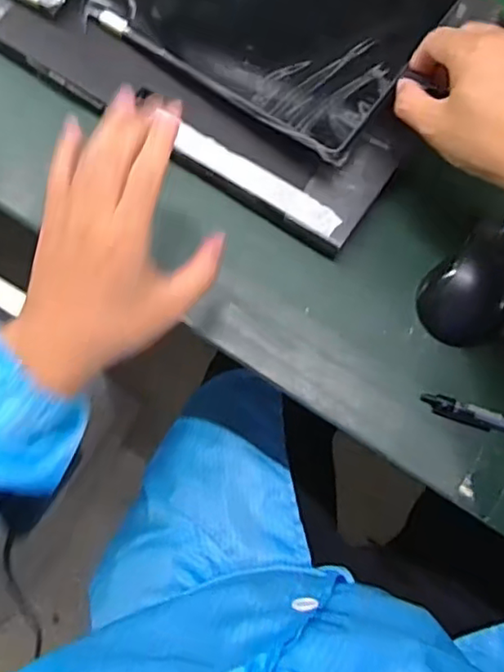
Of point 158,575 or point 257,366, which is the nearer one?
point 257,366

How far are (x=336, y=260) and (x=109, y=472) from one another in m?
0.671

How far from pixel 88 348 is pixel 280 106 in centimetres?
22.6

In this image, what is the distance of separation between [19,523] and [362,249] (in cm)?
32.2

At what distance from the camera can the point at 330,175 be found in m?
0.470

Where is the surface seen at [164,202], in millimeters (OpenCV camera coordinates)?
(-70, -106, 485)

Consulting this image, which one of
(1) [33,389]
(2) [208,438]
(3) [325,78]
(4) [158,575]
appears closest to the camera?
(1) [33,389]

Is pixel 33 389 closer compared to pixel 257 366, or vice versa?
pixel 33 389

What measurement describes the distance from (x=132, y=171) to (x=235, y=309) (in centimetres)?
15.6

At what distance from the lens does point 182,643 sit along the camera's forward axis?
402mm

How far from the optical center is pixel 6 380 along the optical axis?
34.7cm

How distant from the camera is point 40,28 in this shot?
485 millimetres

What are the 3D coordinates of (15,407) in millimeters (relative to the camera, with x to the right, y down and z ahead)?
(-134, 40, 348)

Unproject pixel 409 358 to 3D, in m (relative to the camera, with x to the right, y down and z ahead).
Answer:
(0.118, 0.017, 0.472)

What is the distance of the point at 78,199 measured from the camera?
365mm

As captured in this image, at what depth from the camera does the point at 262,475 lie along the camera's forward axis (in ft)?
2.039

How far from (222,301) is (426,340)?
0.158 metres

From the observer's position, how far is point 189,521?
0.589 meters

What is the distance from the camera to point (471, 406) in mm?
460

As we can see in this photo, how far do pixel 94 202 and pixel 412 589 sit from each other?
1.538 ft

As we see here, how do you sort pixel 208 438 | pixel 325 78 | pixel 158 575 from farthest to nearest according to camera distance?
1. pixel 208 438
2. pixel 158 575
3. pixel 325 78

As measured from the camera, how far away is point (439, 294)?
1.538ft

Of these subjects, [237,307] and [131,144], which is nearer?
[131,144]
